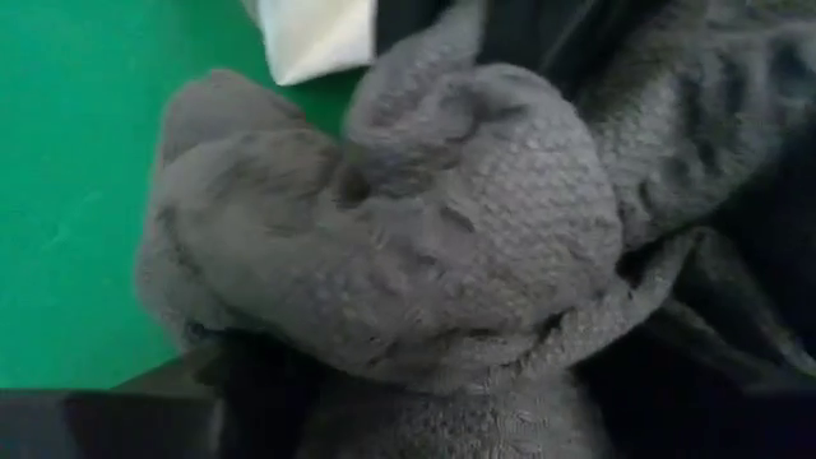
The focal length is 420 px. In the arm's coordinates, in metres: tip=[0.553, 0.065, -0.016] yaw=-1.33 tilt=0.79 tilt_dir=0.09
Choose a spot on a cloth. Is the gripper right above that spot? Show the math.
Cloth: at (451, 250)
Where the gripper would land: (451, 301)
Offset right in the picture ≈ -0.012 m
Offset up in the picture ≈ -0.004 m
Picture right, in the arm's axes = (cos(yaw), sin(yaw)) = (cos(-1.33), sin(-1.33)) = (0.238, -0.971)
Picture up, in the arm's axes = (-sin(yaw), cos(yaw)) = (0.971, 0.238)
Move = offset right × picture right + offset up × picture up = -0.012 × (0.238, -0.971) + (-0.004) × (0.971, 0.238) = (-0.007, 0.011) m
Target = tip + move = (0.553, 0.065) + (-0.007, 0.011) = (0.546, 0.076) m
Distance to move = √((-0.007)² + 0.011²) = 0.013 m
Lined up (within 0.02 m)? 0.013 < 0.02, so yes
